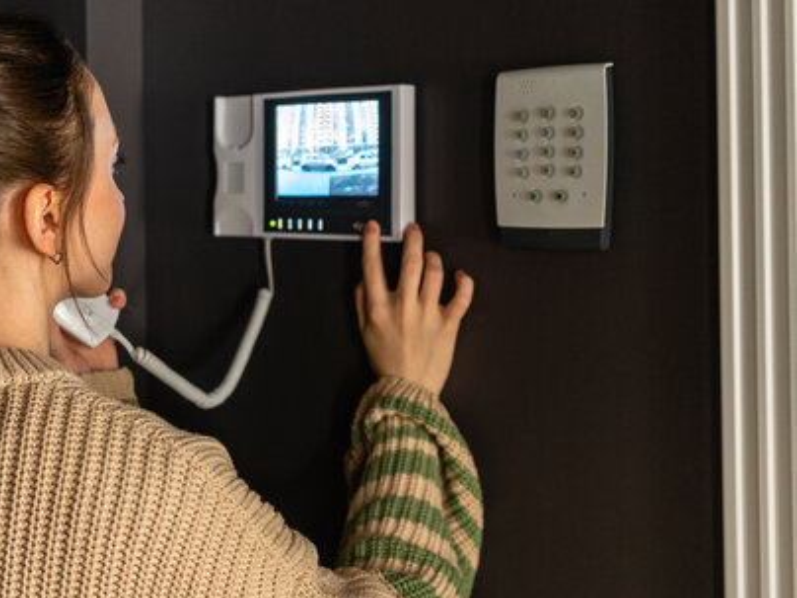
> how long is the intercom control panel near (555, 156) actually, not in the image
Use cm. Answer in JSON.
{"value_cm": 18}
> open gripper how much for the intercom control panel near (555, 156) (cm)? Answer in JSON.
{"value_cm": 11}
